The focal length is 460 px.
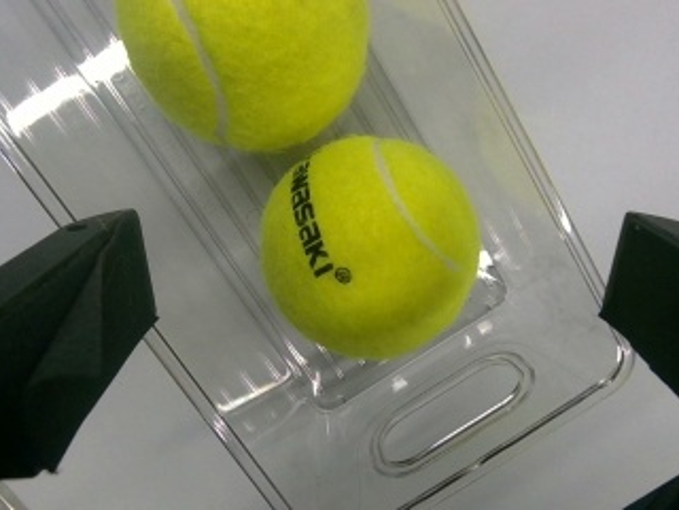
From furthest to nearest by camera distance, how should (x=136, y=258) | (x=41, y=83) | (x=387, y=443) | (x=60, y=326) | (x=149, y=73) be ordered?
(x=387, y=443)
(x=41, y=83)
(x=149, y=73)
(x=136, y=258)
(x=60, y=326)

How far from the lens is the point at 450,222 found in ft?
0.385

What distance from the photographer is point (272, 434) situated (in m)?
0.190

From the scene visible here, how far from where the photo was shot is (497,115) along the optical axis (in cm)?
17.4

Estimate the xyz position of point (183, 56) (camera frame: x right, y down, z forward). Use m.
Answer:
(-0.036, -0.045, 0.106)

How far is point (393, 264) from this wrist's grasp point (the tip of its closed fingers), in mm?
10

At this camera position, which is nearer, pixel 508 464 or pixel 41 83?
pixel 41 83

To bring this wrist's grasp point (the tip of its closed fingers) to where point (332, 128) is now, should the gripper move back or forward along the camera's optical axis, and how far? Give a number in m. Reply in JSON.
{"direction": "forward", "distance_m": 0.063}

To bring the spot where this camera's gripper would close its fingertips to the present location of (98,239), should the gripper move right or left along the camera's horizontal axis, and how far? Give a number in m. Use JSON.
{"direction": "left", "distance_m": 0.047}

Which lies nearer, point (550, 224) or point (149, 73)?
point (149, 73)

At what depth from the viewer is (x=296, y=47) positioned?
107mm

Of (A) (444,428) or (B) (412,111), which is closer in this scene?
(B) (412,111)

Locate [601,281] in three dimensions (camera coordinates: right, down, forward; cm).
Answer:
(11.0, 1.1, 18.8)

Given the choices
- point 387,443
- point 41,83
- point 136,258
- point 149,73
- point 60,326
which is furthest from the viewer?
point 387,443

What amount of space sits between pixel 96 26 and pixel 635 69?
0.200 m

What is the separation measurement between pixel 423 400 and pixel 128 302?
14.2 cm

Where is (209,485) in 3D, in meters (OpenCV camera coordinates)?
(-0.054, 0.096, 0.192)

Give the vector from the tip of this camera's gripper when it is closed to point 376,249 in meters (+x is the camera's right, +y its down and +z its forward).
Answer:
(0.000, 0.003, 0.006)

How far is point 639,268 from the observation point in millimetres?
81

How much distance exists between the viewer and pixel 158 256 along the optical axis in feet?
0.574

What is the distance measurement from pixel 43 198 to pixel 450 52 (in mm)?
158

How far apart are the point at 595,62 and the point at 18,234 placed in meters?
0.226

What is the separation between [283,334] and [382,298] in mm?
78

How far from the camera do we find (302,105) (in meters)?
0.117

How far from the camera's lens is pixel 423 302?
0.389 feet

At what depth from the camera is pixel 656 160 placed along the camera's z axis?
0.181 meters

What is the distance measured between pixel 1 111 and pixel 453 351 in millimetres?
189
